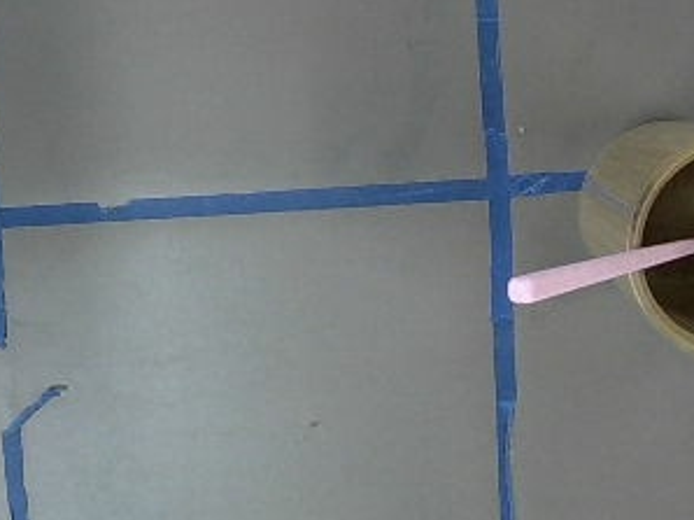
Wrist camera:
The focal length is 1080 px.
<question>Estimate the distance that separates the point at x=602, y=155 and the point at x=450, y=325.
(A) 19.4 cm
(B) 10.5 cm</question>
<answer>(B)</answer>
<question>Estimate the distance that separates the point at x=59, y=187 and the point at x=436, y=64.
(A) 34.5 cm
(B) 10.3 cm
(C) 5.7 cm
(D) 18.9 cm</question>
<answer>(D)</answer>
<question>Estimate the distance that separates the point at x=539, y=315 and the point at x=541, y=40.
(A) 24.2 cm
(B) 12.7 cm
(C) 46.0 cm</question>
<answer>(B)</answer>
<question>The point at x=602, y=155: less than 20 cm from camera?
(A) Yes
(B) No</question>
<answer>(B)</answer>
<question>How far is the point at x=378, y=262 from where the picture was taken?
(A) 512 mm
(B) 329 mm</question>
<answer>(A)</answer>
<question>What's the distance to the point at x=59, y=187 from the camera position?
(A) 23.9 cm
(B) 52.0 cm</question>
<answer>(B)</answer>
